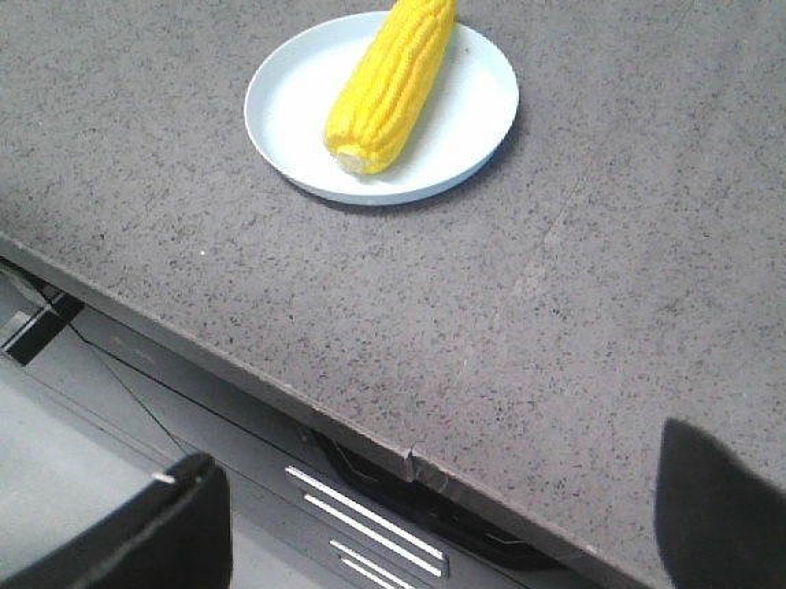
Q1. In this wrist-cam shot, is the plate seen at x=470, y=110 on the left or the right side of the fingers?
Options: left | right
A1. right

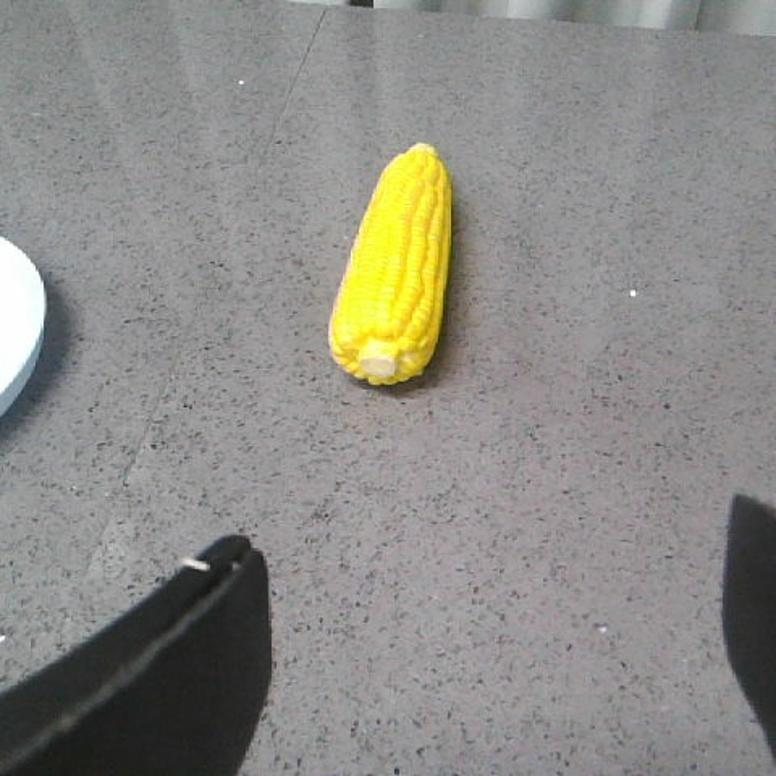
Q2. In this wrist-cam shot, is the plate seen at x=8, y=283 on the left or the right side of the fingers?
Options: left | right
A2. left

